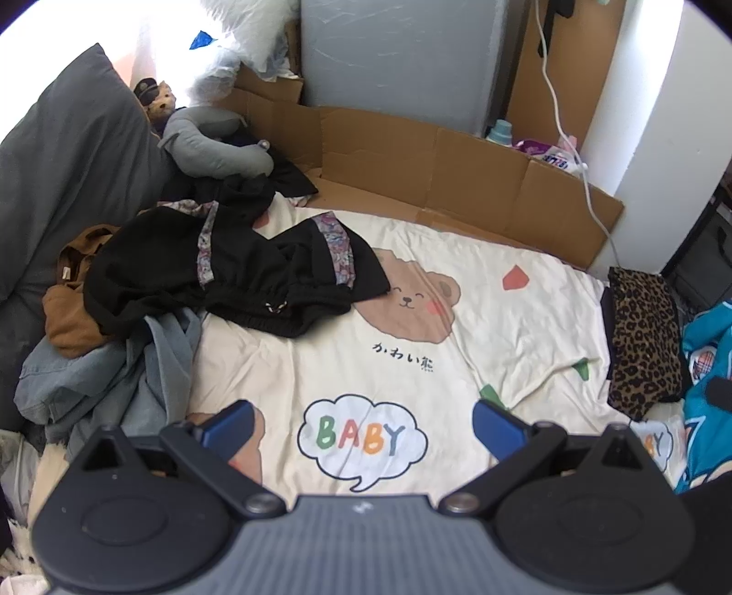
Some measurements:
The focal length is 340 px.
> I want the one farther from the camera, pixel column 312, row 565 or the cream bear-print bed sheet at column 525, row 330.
the cream bear-print bed sheet at column 525, row 330
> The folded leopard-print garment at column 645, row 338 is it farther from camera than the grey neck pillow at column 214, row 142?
no
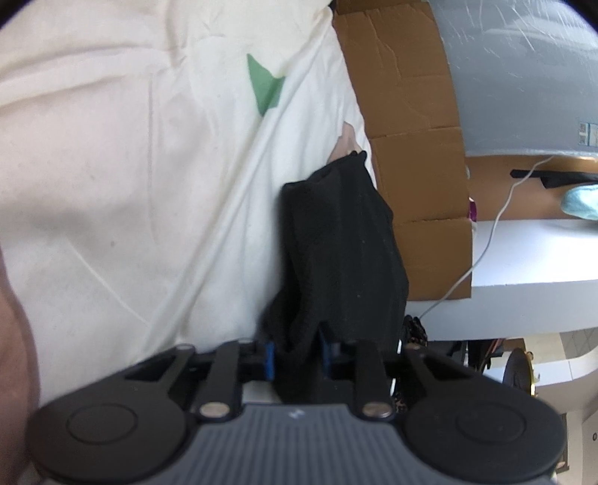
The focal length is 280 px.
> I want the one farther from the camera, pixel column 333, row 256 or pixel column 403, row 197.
pixel column 403, row 197
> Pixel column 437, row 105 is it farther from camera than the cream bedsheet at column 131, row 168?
yes
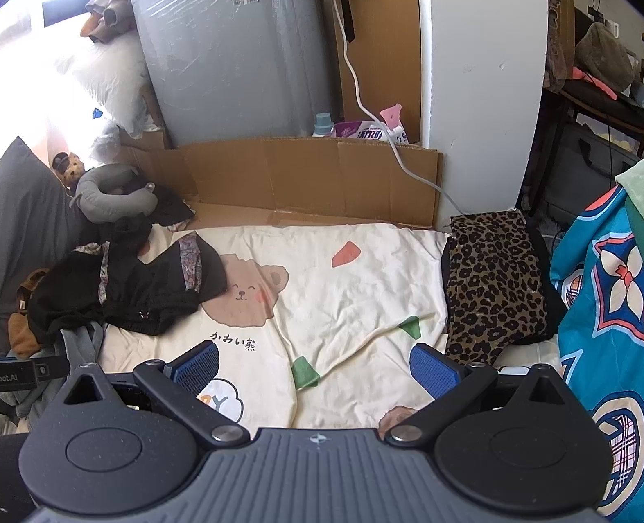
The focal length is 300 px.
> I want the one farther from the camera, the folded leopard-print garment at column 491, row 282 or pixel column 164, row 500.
the folded leopard-print garment at column 491, row 282
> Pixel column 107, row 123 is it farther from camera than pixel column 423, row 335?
yes
